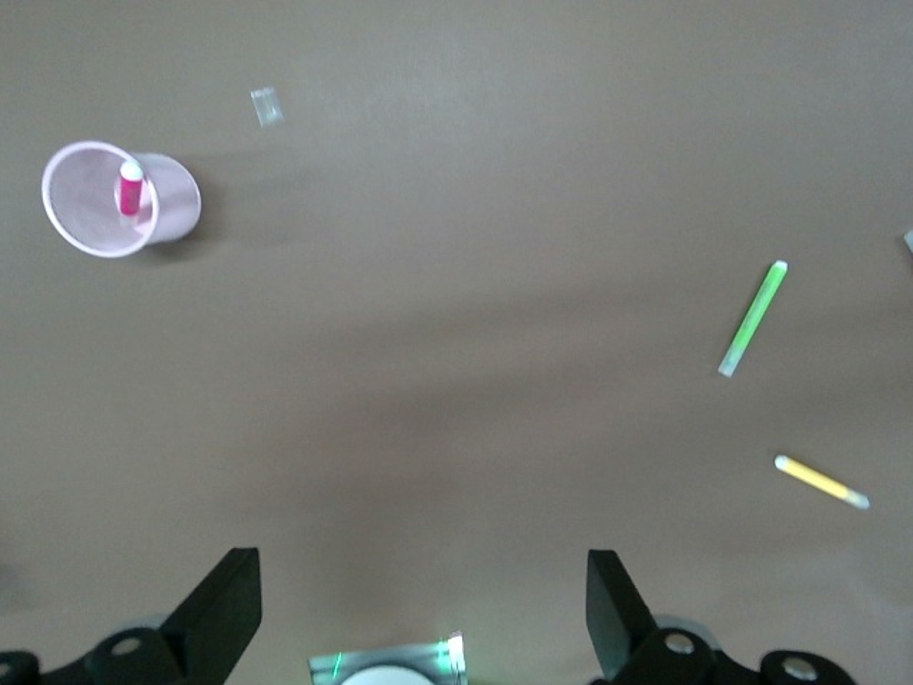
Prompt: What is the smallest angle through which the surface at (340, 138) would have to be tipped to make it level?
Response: 0 deg

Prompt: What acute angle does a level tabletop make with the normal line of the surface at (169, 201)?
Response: 1 deg

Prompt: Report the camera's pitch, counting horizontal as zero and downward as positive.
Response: 74 deg

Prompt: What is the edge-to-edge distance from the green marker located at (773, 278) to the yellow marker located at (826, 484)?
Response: 4.9 inches

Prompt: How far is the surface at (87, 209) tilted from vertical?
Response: 2 deg

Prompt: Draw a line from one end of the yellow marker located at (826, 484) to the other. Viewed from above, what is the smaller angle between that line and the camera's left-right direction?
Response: 28 deg

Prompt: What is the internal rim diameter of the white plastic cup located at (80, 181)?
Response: 3.3 inches

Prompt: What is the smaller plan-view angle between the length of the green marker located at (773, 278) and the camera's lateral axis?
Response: 71 deg

